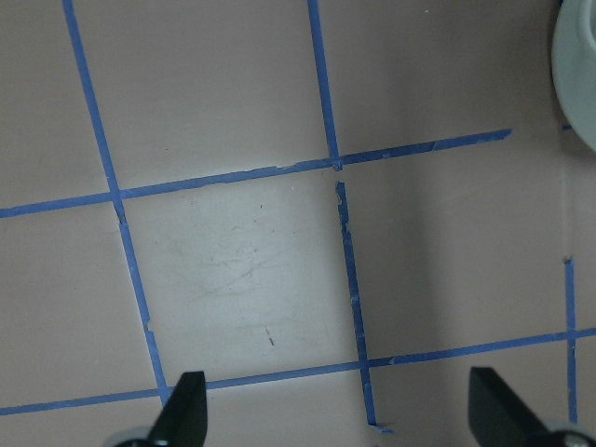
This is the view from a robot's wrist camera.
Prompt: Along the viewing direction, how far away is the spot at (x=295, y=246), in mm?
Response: Roughly 478 millimeters from the viewpoint.

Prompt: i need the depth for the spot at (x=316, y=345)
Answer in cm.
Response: The camera is 50.4 centimeters from the spot at (x=316, y=345).

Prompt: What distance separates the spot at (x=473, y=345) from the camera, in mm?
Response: Maybe 503 millimeters.

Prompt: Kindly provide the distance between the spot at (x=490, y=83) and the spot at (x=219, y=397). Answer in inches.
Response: Best guess: 18.3 inches.

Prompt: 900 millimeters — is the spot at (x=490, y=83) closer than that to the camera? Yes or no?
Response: yes

